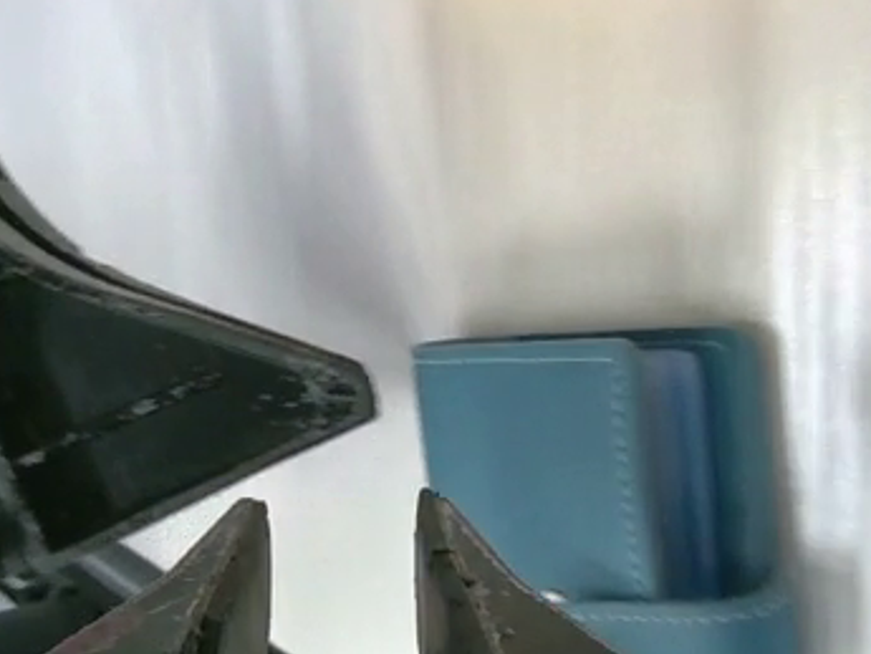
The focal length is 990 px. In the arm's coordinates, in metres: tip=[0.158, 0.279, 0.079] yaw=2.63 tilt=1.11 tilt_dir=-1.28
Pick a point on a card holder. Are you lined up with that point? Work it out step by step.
Card holder: at (607, 458)
Spot straight below the gripper: (593, 463)
Gap right in the picture ≈ 0.003 m
Gap up in the picture ≈ 0.001 m
Picture right, in the arm's axes = (cos(yaw), sin(yaw)) = (cos(2.63), sin(2.63)) = (-0.872, 0.490)
Picture up, in the arm's axes = (-sin(yaw), cos(yaw)) = (-0.490, -0.872)
Move = gap right * picture right + gap up * picture up = 0.003 * (-0.872, 0.490) + 0.001 * (-0.490, -0.872) = (-0.003, 0.001) m
New position = tip + move = (0.158, 0.279) + (-0.003, 0.001) = (0.155, 0.280) m
Distance to move = sqrt((-0.003)^2 + 0.001^2) = 0.003 m
Lined up (within 0.02 m)? 0.003 < 0.02, so yes
